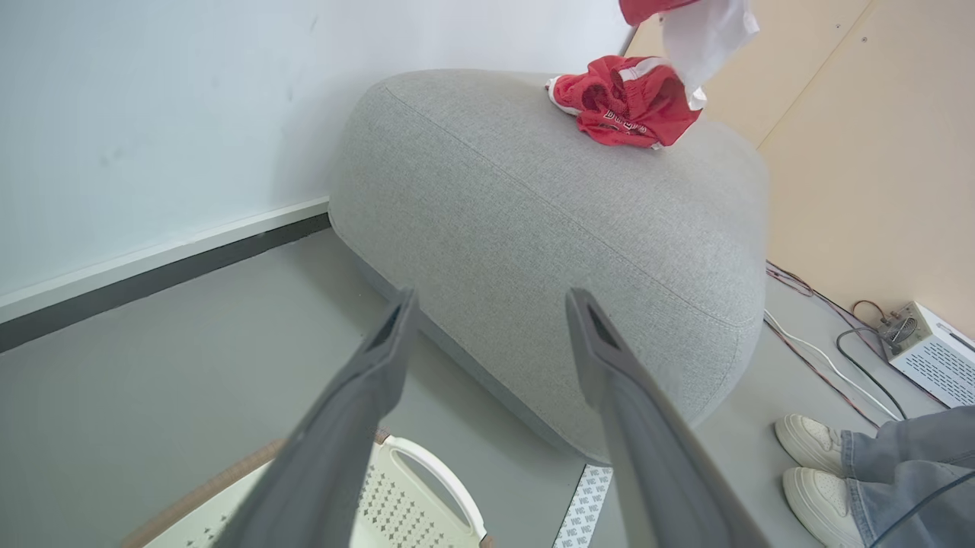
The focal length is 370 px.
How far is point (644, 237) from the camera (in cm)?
37.7
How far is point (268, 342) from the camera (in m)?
0.502
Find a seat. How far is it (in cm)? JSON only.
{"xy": [533, 213], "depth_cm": 38.6}
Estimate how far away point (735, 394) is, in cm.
75.4
